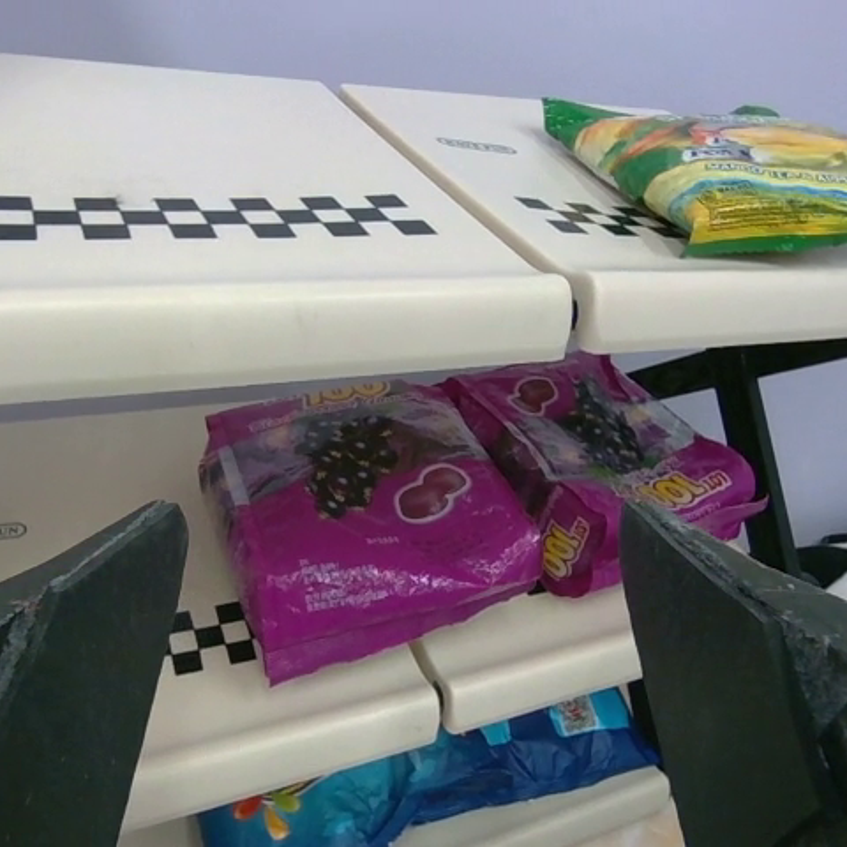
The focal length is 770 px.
> To end up at the green-yellow bag located at (770, 173), should the top tier located at (82, 232) be nudged left or right?
right
> Does a 39 centimeters forward stroke of the gripper leave the fingertips short of the green-yellow bag located at (770, 173)? (Y/N)
N
